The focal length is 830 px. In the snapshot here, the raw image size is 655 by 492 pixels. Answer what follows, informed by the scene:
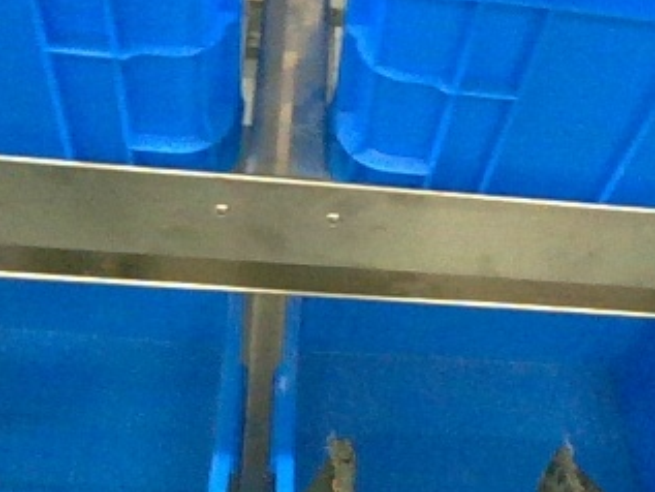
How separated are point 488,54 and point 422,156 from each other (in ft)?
0.221

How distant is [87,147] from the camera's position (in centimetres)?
38.4

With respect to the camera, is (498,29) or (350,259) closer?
(498,29)

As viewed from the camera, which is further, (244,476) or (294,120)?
(244,476)

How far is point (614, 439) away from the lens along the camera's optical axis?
887 millimetres

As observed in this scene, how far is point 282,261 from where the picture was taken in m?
0.427

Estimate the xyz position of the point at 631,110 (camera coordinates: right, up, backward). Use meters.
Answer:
(0.132, 0.059, -0.358)

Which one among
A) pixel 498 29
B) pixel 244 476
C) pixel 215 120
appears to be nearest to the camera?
pixel 498 29

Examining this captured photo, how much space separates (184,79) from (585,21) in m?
0.163

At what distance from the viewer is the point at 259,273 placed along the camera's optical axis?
431 mm

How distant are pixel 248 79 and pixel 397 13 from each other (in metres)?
0.136

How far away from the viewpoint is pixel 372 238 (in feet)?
1.371

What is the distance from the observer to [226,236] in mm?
414

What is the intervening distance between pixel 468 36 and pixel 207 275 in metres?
0.183

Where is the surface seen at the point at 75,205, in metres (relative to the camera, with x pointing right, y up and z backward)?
(-0.118, 0.018, -0.399)

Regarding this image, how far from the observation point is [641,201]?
1.332 ft

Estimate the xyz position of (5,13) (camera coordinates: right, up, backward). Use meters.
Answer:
(-0.121, 0.088, -0.327)

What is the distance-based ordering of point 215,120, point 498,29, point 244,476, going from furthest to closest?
point 244,476
point 215,120
point 498,29

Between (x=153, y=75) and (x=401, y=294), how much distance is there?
173 mm

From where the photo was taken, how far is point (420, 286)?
1.442ft

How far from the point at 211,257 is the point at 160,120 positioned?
80 mm

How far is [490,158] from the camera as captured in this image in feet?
1.249
